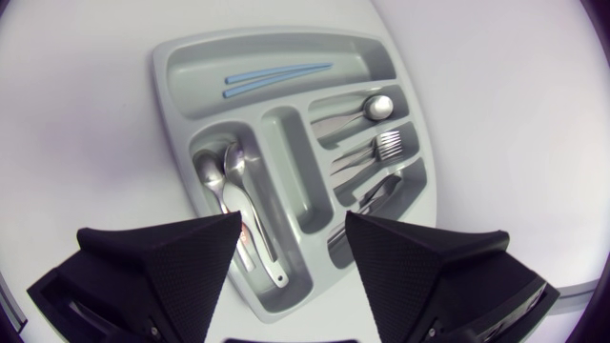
### please estimate depth for the fork at x=372, y=151
approx. 0.330 metres

### Depth estimate for the surface at x=426, y=39, please.
approx. 0.421 metres

### Find the depth of the surface at x=322, y=71.
approx. 0.295 metres

### Measure how much further back the surface at x=240, y=117 is relative to the surface at x=177, y=318.
approx. 0.125 metres

